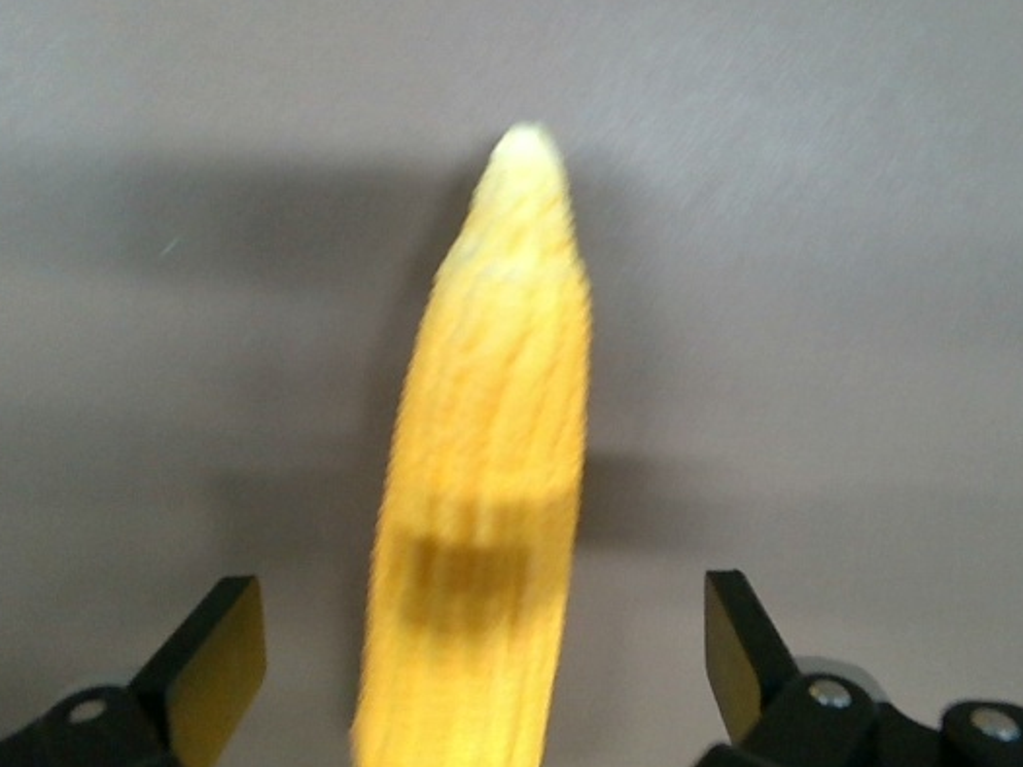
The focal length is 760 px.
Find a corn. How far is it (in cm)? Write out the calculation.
Position in the image: (485, 470)
Edges: (394, 442), (580, 465)
Size in the image = √((580 - 394)² + (465 - 442)²) = 187 px
Physical size ≈ 4.2 cm
Depth = focal length × physical size / size in the image = 760 × 4.2 / 187 = 17.1 cm
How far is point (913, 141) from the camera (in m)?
0.189
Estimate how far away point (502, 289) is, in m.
0.156
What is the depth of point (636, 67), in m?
0.186
